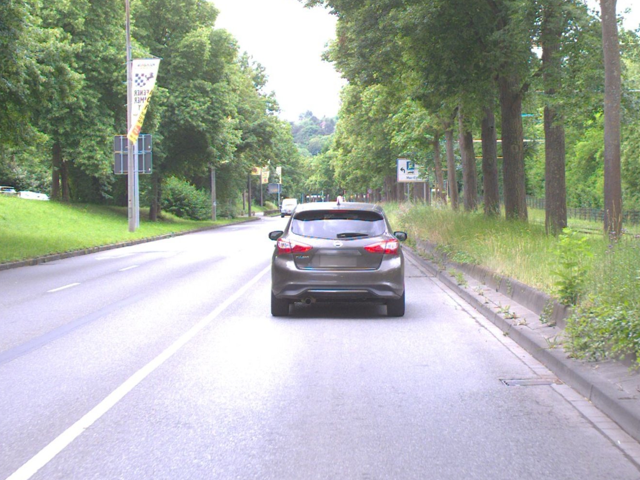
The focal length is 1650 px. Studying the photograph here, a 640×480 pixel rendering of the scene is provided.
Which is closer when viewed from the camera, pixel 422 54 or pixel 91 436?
pixel 91 436

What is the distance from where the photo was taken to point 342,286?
2059 centimetres

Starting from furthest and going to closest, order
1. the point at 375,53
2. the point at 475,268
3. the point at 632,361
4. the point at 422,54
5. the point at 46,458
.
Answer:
1. the point at 422,54
2. the point at 375,53
3. the point at 475,268
4. the point at 632,361
5. the point at 46,458

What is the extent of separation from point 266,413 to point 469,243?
24777 mm

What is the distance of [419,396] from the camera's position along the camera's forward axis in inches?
502

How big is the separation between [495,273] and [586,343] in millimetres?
13227

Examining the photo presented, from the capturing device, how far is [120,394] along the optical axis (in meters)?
12.8

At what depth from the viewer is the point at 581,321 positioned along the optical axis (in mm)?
16472

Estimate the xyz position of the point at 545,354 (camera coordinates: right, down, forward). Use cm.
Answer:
(224, 113, 1636)

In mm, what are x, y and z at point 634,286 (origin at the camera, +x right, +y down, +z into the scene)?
(2808, 417, 14690)

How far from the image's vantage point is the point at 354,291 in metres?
20.6

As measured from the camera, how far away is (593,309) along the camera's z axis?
630 inches

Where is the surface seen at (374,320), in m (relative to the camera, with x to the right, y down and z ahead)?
(0.68, 1.00, 20.71)

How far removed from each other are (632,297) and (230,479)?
634 cm

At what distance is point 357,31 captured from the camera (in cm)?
4195

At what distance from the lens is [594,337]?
51.6 feet

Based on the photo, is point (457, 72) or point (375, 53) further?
point (457, 72)

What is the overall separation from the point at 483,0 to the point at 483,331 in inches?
908

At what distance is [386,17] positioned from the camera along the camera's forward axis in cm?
4014

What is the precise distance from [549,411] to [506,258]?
52.9 feet

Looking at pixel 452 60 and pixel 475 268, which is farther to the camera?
pixel 452 60

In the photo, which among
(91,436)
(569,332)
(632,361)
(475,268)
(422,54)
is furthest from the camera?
(422,54)

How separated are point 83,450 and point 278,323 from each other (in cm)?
1060
